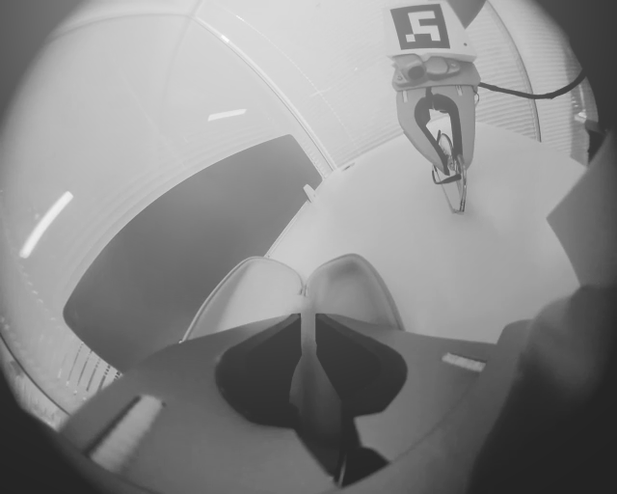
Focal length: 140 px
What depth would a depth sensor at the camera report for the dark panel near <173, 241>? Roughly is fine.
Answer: 20 cm
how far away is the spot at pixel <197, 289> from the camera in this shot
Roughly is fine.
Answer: 22 cm
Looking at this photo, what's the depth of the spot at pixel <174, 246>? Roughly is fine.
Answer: 20 cm
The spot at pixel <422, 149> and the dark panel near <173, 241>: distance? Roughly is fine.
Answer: 39 cm
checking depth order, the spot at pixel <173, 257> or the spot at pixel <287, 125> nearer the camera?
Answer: the spot at pixel <173, 257>
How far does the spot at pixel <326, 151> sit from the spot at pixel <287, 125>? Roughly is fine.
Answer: 25 cm
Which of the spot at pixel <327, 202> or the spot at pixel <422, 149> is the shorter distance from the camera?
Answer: the spot at pixel <422, 149>
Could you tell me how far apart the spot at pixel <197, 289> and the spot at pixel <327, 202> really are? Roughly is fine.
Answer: 36 cm
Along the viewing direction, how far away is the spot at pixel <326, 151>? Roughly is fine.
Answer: 71 cm
